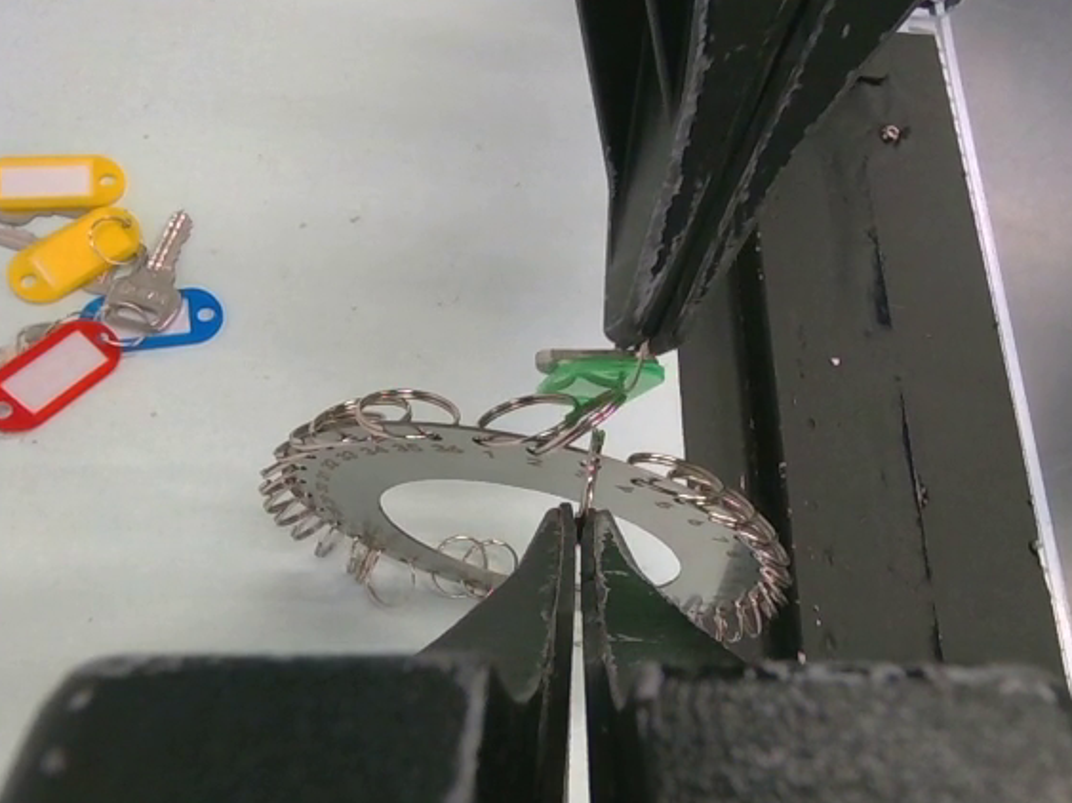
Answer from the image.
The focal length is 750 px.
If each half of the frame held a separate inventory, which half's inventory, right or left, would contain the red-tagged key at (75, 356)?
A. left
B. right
A.
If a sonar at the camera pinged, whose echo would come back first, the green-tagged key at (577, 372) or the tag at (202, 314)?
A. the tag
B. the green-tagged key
B.
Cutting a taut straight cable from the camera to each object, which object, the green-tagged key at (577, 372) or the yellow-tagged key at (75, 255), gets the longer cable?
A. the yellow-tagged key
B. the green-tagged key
A.
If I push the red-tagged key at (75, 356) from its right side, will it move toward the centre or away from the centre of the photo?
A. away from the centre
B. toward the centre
A.
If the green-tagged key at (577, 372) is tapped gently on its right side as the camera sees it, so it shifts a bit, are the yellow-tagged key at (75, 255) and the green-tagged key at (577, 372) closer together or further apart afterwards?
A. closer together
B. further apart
A.
